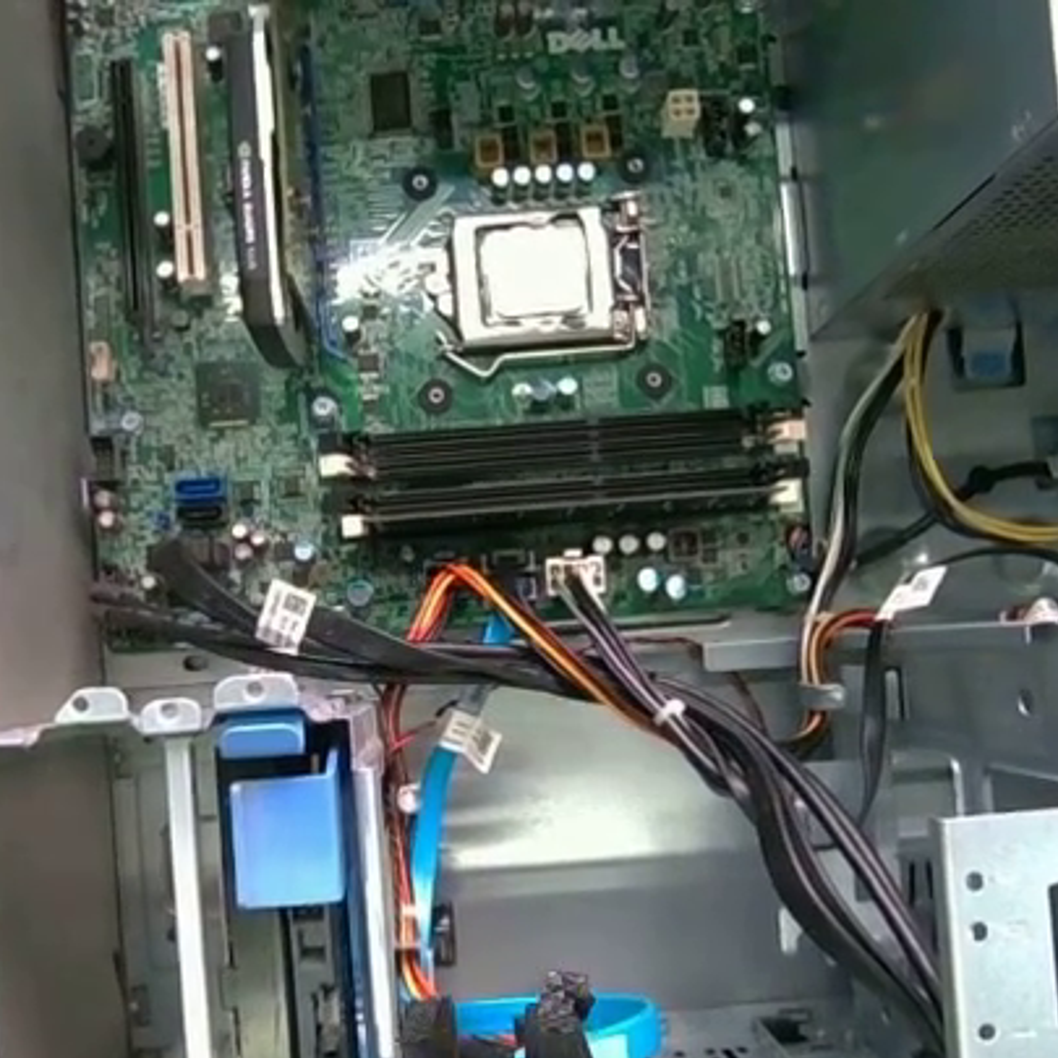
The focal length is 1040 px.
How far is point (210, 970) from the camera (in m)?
0.22
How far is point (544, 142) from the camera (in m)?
0.35
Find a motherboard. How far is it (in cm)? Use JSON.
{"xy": [434, 267], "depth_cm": 35.6}
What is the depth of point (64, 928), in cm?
30.6
